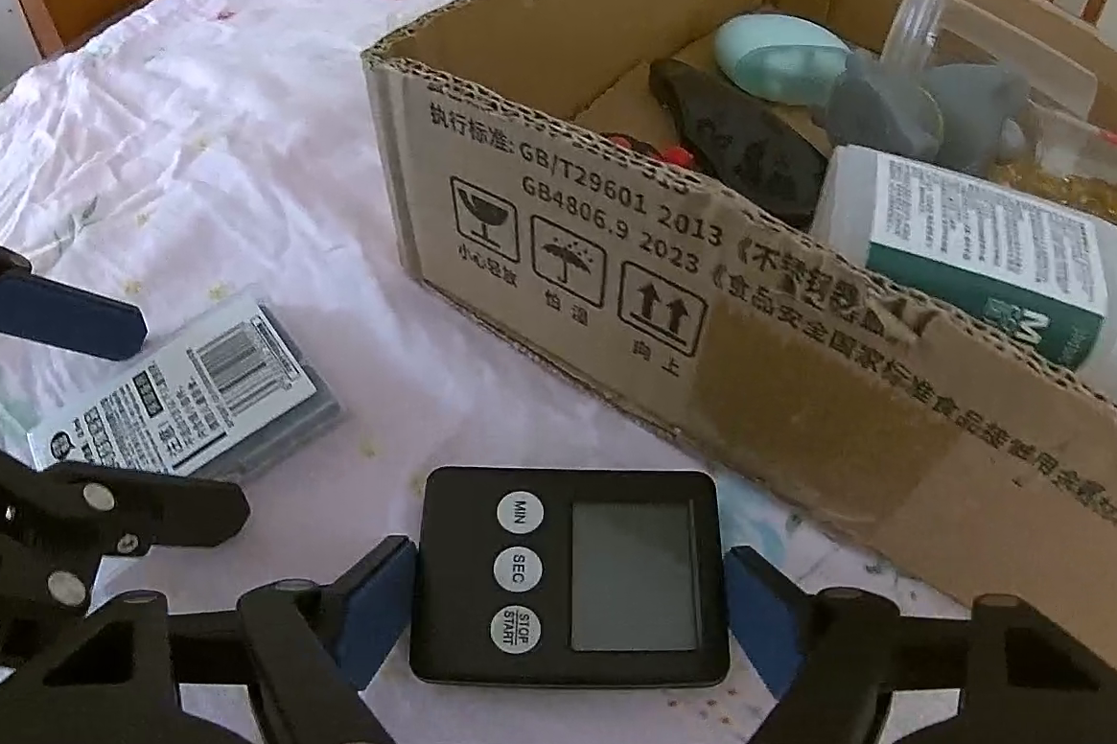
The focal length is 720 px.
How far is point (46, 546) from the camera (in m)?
0.10
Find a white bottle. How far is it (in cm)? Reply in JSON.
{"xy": [1077, 289], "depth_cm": 11.7}
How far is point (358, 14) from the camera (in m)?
0.30
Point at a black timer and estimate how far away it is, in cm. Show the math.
Location: (582, 578)
Endpoints: (569, 685), (572, 470)
Span in the image = √((572 - 569)² + (685 - 470)²) = 215 px
Actual span ≈ 4.5 cm
Depth = focal length × actual span / span in the image = 720 × 4.5 / 215 = 15.1 cm
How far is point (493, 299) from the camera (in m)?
0.19
